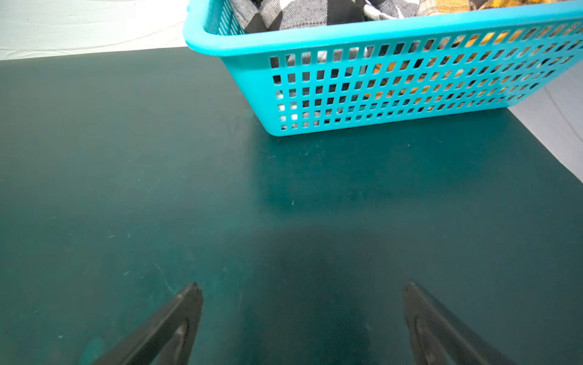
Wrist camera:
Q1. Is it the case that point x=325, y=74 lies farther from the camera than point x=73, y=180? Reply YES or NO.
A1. NO

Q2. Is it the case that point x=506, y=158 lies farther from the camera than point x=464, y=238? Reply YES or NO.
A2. YES

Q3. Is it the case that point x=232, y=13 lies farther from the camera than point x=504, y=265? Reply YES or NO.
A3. YES

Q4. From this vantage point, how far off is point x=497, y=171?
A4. around 19.6 cm

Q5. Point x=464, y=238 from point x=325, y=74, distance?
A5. around 16.4 cm

